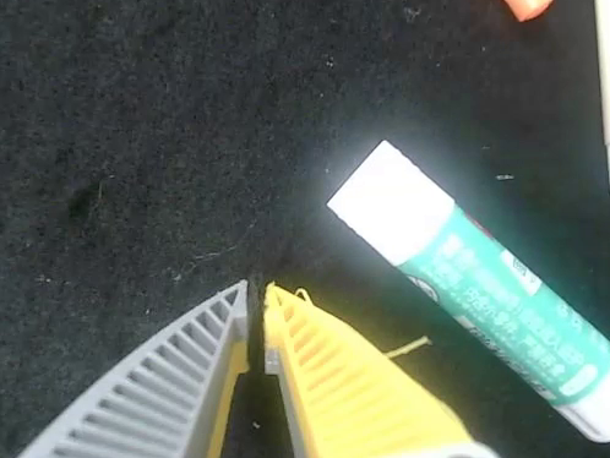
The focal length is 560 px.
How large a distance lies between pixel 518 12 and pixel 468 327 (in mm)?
78

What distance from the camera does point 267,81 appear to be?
137mm

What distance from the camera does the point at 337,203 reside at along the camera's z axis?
12.4cm

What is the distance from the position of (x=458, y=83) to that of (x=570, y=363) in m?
0.070

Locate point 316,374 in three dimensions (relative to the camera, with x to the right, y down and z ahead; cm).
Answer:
(0.2, 2.7, 10.3)

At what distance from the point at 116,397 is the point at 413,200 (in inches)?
2.65

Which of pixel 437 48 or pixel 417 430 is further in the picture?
pixel 437 48

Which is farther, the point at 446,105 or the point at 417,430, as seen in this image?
the point at 446,105

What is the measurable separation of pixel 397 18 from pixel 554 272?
0.075 meters

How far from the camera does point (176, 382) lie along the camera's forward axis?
100 mm

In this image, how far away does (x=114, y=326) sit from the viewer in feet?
0.440

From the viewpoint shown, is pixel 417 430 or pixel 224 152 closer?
pixel 417 430

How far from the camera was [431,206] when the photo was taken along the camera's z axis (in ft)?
0.378

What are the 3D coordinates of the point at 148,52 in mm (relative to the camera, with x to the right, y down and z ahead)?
(-38, -44, 136)

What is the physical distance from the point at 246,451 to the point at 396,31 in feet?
0.356

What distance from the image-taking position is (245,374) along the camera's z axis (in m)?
0.129

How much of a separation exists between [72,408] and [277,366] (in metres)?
0.040

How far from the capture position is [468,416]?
137 mm

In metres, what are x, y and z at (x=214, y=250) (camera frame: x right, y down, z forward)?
(-0.022, 0.005, 0.135)

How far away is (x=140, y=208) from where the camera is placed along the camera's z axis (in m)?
0.135

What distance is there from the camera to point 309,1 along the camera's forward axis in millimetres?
138
